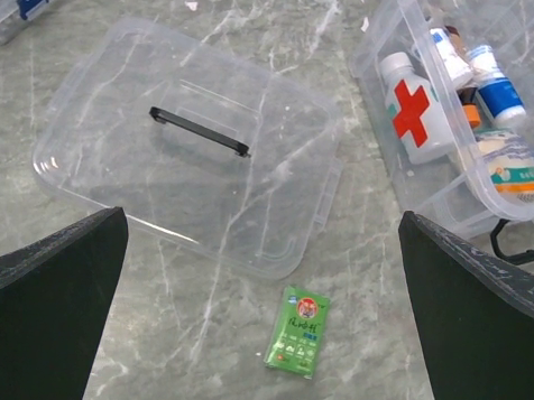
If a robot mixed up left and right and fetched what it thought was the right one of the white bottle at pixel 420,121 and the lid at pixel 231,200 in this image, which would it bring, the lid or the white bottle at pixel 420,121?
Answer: the lid
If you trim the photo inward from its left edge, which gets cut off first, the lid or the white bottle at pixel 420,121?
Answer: the lid
